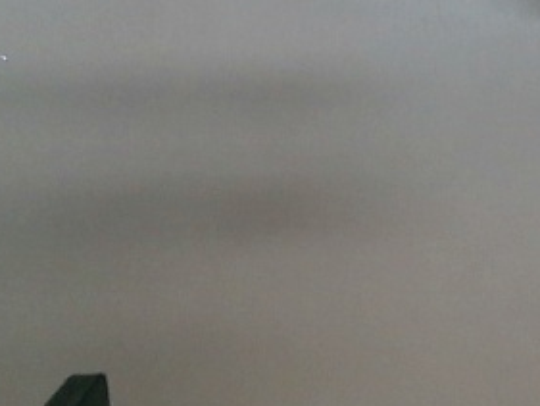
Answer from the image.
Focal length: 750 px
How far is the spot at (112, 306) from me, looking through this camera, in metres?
0.635
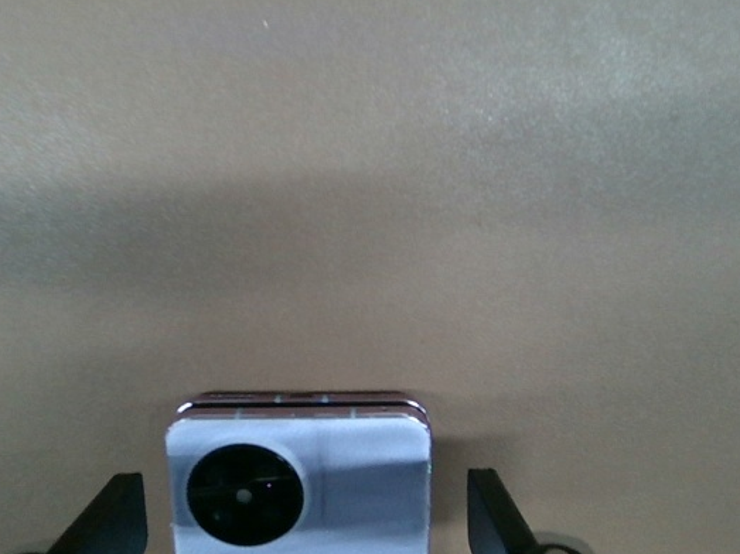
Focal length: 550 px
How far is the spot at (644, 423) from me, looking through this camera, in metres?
0.166
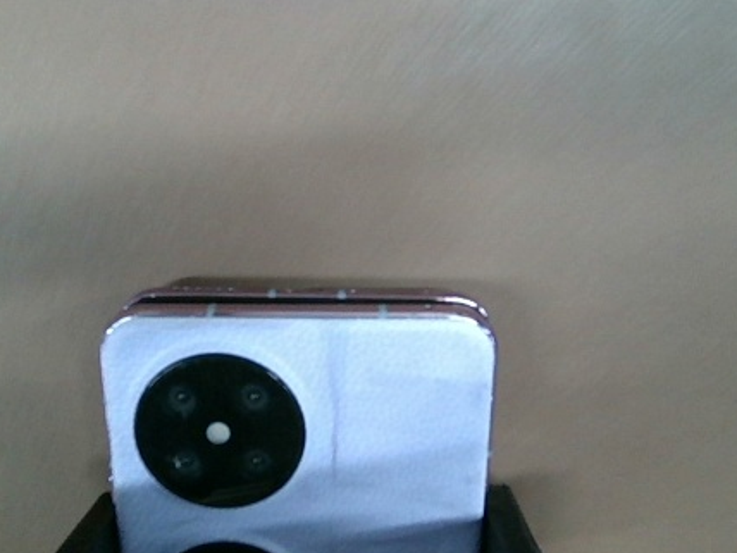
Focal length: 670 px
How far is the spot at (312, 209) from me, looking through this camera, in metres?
0.134
